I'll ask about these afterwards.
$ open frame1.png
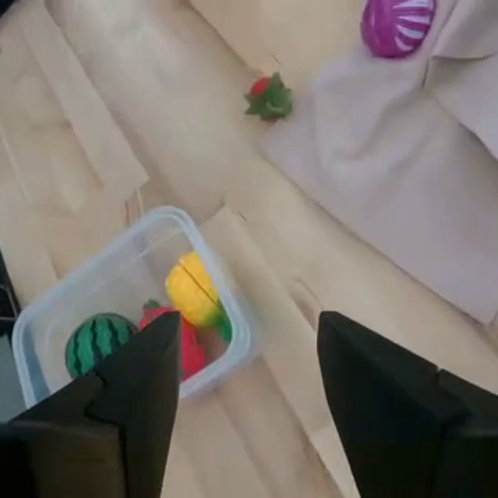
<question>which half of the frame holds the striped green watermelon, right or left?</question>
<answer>Left.</answer>
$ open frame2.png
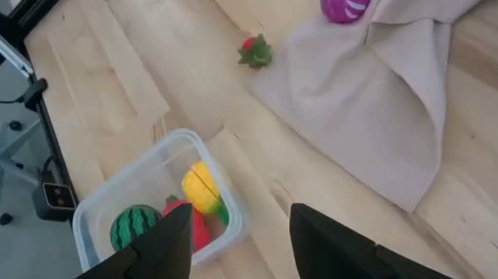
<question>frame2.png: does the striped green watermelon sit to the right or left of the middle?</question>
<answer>Left.</answer>
